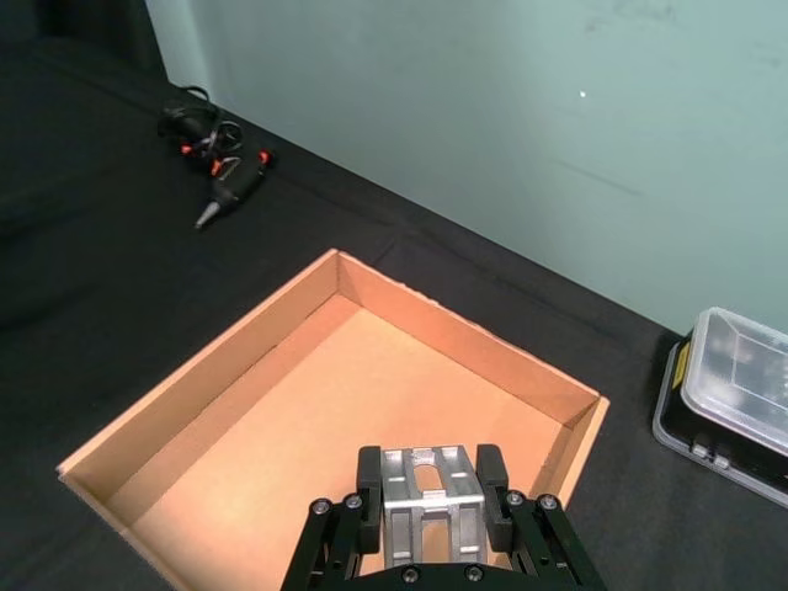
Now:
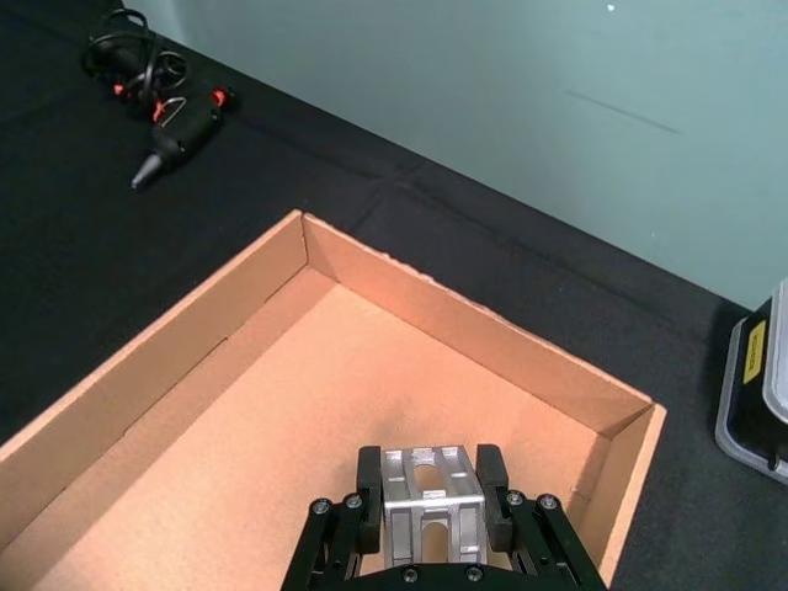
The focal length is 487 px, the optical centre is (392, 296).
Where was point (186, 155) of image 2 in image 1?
[238, 203]
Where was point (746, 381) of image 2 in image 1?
[674, 386]
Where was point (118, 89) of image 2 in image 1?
[186, 149]
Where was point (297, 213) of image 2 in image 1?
[334, 251]
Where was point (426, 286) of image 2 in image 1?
[432, 308]
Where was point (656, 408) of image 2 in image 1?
[602, 399]
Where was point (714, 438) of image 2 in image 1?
[651, 431]
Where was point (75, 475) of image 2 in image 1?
[167, 441]
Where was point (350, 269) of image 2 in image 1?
[372, 295]
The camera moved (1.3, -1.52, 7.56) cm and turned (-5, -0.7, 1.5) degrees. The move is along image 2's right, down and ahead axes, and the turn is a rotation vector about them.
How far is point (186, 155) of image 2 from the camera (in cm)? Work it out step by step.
Match in image 1: (238, 203)
Lens distortion: small
Corrected for the turn = (238, 203) rotated by (5, 0.7, -1.5) degrees = (238, 163)
Shift in x = 238 - 186 = 52 px
Pixels from centre = 238 - 392 = -154 px
Depth = (focal length * move right - pixels from centre * move ahead) / shift = (487 * 1.3 - (-154) * 7.56) / 52 = (633.1 - (-1164.24)) / 52 = 1797.34 / 52 = 34.6 cm
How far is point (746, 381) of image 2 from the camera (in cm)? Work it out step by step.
Match in image 1: (674, 386)
Lens distortion: small
Corrected for the turn = (674, 386) rotated by (5, 0.7, -1.5) degrees = (680, 336)
Shift in x = 680 - 746 = -66 px
Pixels from centre = 680 - 392 = 288 px
Depth = (focal length * move right - pixels from centre * move ahead) / shift = (487 * 1.3 - 288 * 7.56) / (-66) = (633.1 - 2177.28) / (-66) = -1544.18 / (-66) = 23.4 cm
